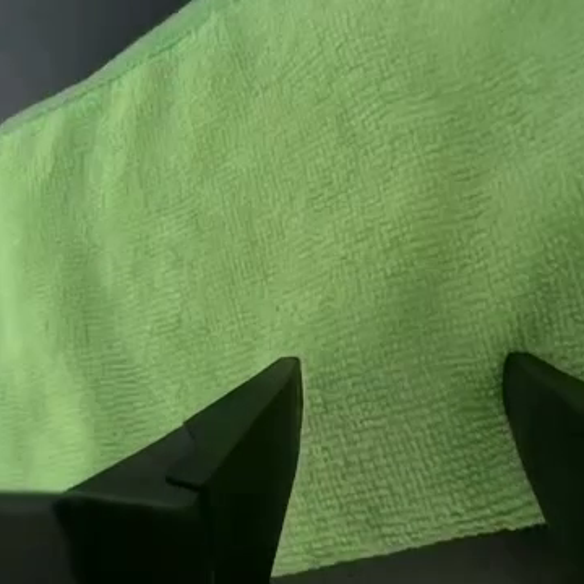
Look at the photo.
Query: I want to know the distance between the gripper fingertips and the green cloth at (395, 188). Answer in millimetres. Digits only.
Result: 45
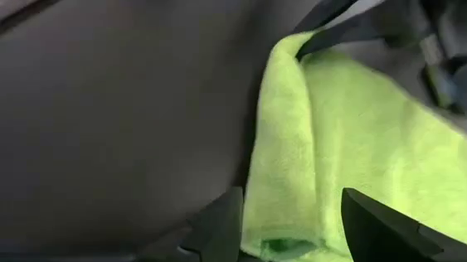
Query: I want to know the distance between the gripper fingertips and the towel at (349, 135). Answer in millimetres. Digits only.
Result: 108
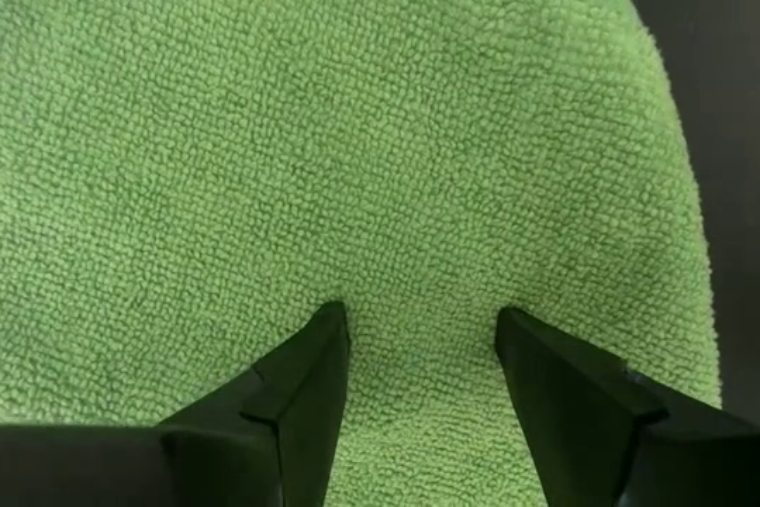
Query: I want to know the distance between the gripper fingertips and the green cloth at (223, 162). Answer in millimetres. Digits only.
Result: 64
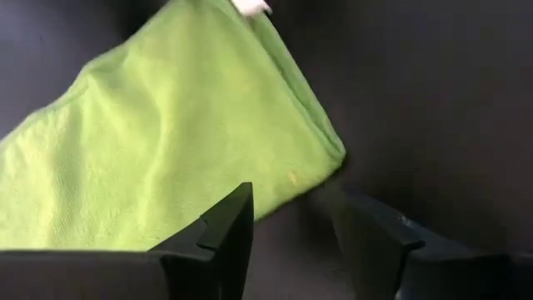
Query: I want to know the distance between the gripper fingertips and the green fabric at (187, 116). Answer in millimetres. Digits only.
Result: 86
